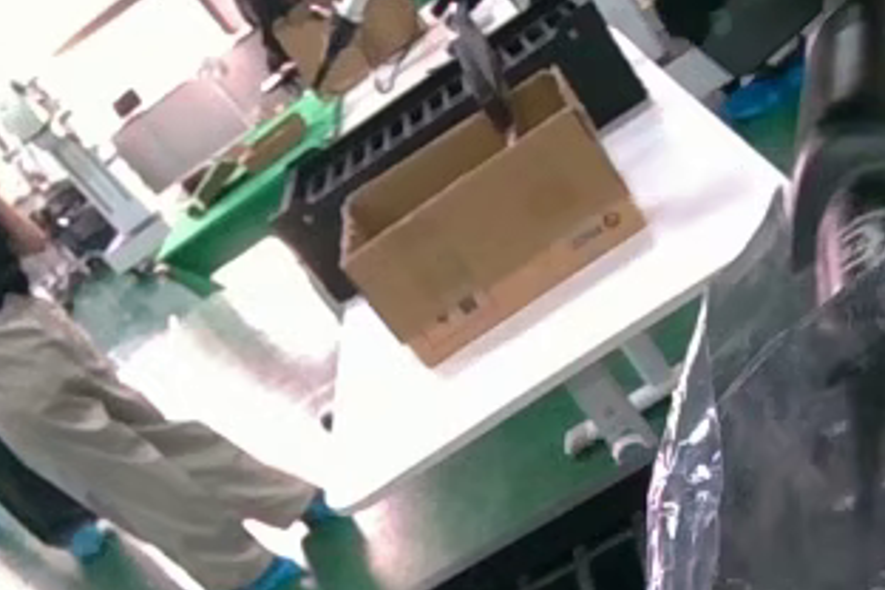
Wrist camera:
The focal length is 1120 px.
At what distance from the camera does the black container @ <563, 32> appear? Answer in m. 1.56 m.
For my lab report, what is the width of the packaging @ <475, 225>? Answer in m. 0.31 m.
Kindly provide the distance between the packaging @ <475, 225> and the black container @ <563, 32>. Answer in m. 0.47 m.
